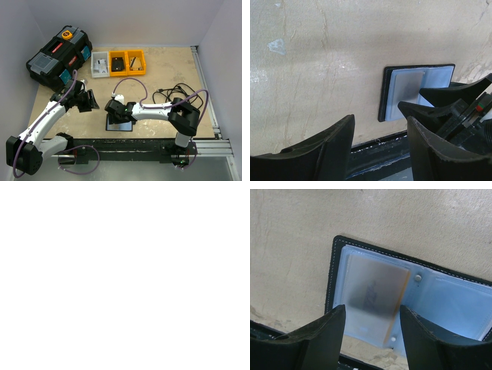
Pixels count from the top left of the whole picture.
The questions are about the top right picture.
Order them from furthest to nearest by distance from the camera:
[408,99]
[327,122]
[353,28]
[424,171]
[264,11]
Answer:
[408,99] > [327,122] > [353,28] > [264,11] > [424,171]

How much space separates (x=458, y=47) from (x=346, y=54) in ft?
0.703

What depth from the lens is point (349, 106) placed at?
0.848 ft

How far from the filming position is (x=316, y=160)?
0.073 m

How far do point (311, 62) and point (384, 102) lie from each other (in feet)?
0.420

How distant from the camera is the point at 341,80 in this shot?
0.767 feet

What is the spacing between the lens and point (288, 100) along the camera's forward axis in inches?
8.58

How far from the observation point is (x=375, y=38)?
224 millimetres

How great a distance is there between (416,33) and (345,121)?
188mm

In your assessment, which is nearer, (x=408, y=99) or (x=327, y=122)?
(x=327, y=122)

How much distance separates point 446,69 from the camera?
0.295 metres

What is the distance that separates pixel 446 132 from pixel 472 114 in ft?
0.121

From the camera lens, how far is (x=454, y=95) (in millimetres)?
233

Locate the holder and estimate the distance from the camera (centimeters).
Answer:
(393, 94), 27.0 centimeters

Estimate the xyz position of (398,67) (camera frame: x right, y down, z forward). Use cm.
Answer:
(4.4, -3.6, 25.6)

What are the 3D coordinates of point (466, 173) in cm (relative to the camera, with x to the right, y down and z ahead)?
(2.7, 2.4, 4.3)

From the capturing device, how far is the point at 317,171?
0.239ft

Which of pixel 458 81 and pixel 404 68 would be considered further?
pixel 458 81
